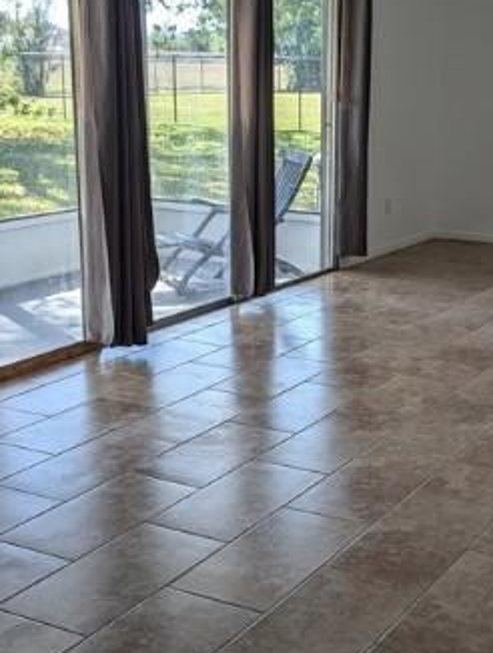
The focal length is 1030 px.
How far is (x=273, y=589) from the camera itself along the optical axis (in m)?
2.87

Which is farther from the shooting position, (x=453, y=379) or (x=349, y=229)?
(x=349, y=229)

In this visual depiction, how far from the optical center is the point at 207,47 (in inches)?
229

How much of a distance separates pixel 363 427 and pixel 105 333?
1645mm

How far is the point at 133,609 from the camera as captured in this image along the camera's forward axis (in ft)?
9.18

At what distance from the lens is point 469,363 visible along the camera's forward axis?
196 inches

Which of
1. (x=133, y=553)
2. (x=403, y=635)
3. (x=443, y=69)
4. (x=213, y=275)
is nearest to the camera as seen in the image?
(x=403, y=635)

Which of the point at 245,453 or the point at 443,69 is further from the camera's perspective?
the point at 443,69

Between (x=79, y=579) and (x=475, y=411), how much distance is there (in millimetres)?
1975

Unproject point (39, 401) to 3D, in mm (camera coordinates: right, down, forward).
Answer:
(-879, 321, 4534)

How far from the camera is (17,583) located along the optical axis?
296 centimetres

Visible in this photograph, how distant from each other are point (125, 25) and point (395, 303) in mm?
2388

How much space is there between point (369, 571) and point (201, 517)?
63 cm

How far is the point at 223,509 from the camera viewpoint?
3.39m

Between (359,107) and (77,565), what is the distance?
4648 mm

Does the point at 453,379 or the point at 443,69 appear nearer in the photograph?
the point at 453,379

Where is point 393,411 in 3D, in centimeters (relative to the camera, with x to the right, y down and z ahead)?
(62, 36, 430)

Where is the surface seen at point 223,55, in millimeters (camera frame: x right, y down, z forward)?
(-126, -1553, 5906)

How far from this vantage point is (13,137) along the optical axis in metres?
4.82

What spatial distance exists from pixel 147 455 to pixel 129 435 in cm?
24

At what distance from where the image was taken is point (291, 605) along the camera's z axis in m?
2.79

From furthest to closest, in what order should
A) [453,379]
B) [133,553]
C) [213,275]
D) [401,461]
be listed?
[213,275], [453,379], [401,461], [133,553]

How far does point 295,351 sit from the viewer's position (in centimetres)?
522
